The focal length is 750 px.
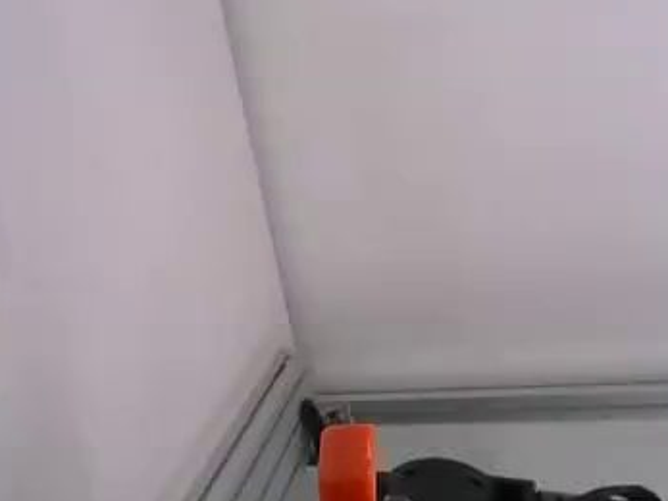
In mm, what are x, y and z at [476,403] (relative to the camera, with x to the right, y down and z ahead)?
(191, 205, 997)

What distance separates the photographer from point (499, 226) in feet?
3.046

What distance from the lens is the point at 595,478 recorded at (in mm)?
892

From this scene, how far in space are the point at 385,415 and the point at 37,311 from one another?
595 mm

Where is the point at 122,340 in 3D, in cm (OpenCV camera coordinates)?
(-17.9, 7.6, 64.3)

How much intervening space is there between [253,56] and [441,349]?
17.76 inches

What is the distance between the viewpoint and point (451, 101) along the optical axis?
887 millimetres

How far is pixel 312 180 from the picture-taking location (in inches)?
37.97

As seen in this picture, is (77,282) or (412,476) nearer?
(412,476)

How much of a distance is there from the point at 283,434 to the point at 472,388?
0.905 ft

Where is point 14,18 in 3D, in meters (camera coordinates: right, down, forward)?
(-0.228, -0.166, 0.549)

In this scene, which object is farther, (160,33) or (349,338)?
(349,338)

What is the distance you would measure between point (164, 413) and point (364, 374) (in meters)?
0.406

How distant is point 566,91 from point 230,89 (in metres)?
0.393

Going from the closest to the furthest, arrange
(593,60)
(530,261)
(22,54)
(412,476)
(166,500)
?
(412,476), (22,54), (166,500), (593,60), (530,261)

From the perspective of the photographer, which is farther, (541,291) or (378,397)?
(378,397)

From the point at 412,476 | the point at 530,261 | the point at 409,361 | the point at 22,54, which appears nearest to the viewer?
the point at 412,476

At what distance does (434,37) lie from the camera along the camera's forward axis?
866 mm

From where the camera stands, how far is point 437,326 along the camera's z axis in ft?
3.276

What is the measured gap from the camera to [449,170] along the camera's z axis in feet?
3.010

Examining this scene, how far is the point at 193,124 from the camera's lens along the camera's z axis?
80.6cm

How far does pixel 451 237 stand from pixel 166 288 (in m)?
0.385

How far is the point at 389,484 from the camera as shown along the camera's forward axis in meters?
0.304
